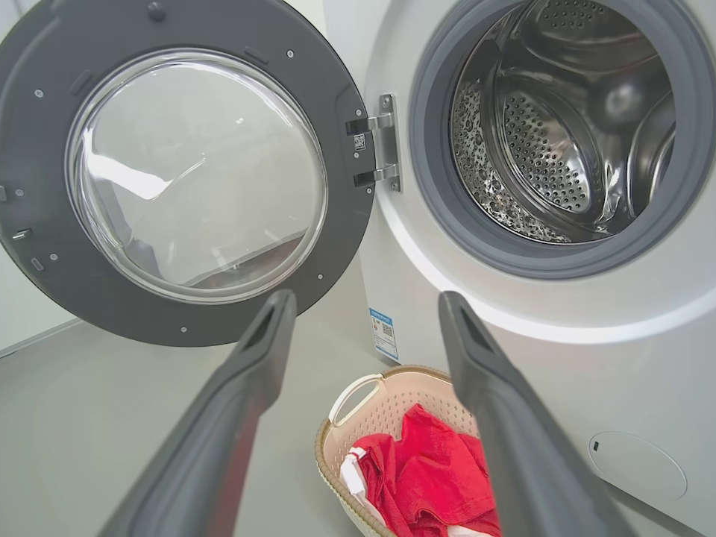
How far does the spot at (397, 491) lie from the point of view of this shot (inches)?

17.7 in

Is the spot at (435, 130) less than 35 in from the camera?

Yep

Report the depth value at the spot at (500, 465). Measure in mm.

67 mm

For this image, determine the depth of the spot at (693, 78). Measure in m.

0.295 m

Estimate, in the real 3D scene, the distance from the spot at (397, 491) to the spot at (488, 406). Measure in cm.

45.8 cm

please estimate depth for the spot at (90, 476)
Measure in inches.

24.4 in

